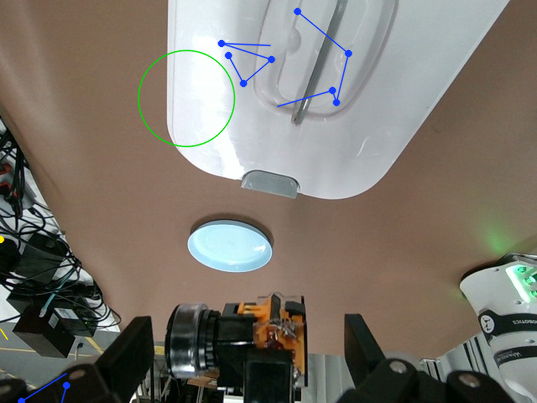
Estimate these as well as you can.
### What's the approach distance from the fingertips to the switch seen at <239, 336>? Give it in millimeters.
35 mm

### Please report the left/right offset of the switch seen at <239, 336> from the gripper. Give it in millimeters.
left 8 mm

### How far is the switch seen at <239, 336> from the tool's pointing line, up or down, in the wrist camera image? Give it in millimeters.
down 27 mm

